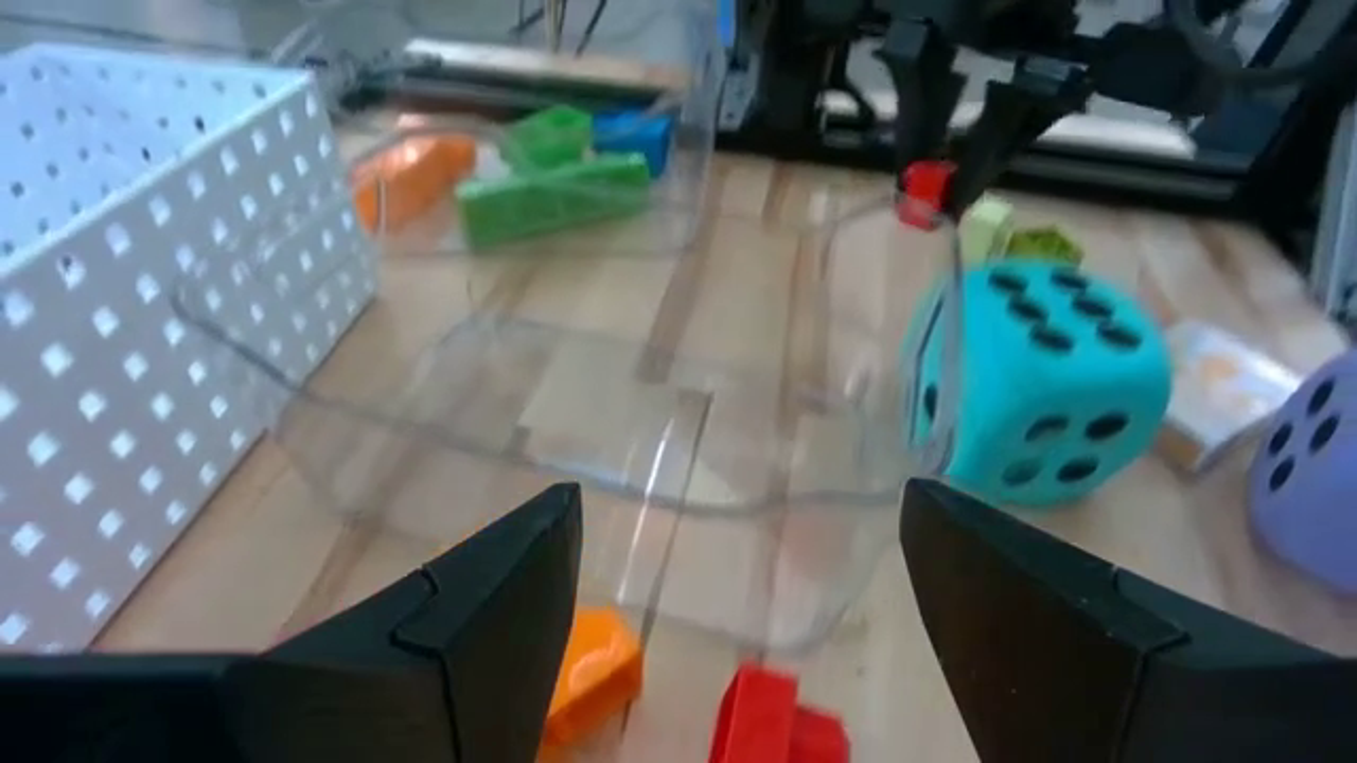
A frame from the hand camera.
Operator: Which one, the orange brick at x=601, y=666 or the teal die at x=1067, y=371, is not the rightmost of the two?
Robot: the orange brick
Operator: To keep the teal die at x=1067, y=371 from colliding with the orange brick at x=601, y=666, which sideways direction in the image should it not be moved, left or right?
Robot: left
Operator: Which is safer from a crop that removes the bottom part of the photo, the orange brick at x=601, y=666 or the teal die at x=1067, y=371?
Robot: the teal die
